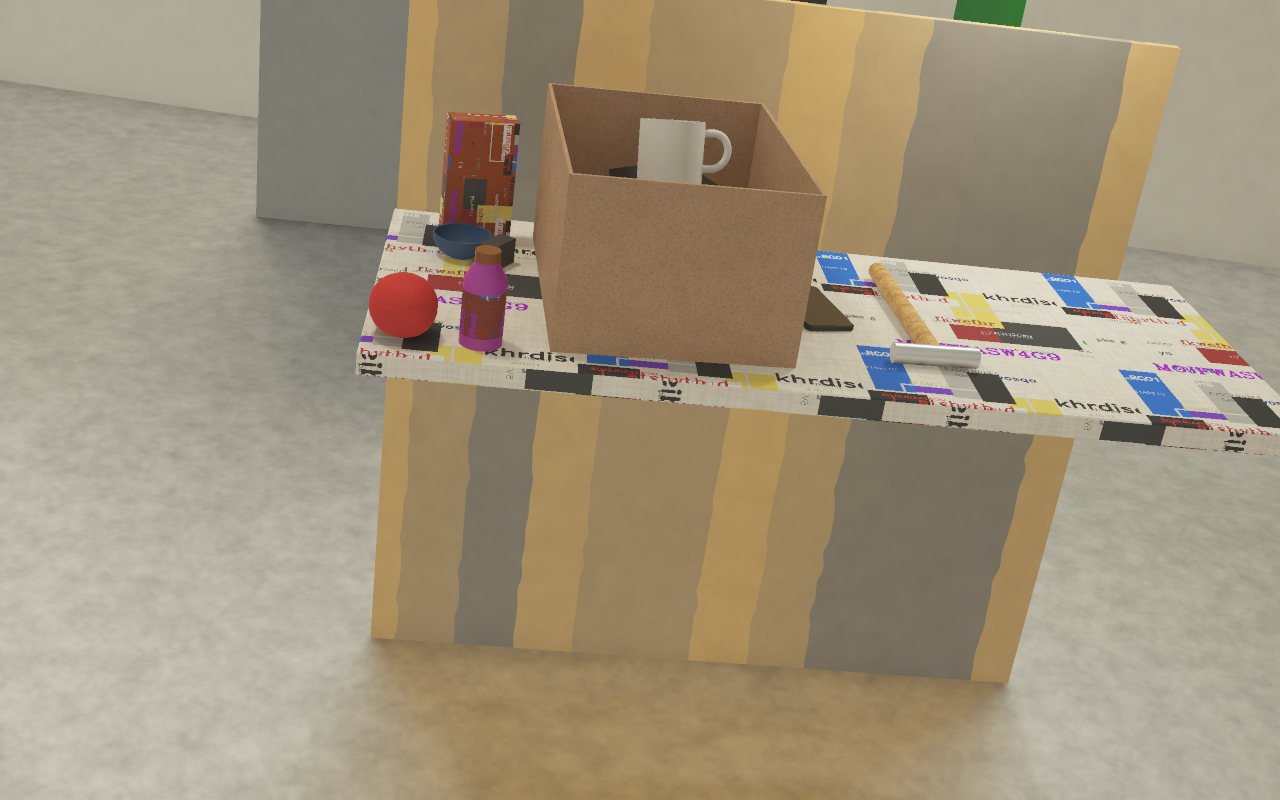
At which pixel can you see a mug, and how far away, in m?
(676, 150), 1.986 m

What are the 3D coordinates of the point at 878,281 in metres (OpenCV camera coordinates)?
(0.331, -0.165, 2.176)

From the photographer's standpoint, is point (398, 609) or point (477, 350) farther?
point (398, 609)

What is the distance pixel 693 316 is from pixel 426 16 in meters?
0.784

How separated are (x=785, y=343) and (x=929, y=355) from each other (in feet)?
0.639

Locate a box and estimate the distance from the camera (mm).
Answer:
(479, 170), 2109 mm

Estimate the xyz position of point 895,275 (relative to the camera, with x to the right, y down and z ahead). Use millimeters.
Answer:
(368, -179, 2256)

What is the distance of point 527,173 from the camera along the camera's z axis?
246.5cm

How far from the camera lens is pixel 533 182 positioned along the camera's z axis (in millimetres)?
2472

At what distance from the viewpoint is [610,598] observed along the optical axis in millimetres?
2816

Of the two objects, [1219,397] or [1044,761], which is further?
[1044,761]

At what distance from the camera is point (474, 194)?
212.3 centimetres

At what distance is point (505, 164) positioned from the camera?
6.937 ft

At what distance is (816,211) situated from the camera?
5.967 feet

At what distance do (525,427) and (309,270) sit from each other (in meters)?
1.900

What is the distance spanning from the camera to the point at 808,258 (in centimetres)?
184.4

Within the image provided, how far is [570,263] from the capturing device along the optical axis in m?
1.813

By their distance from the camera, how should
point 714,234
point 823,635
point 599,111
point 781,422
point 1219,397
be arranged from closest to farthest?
point 714,234 < point 1219,397 < point 599,111 < point 781,422 < point 823,635

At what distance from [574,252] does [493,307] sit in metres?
0.113
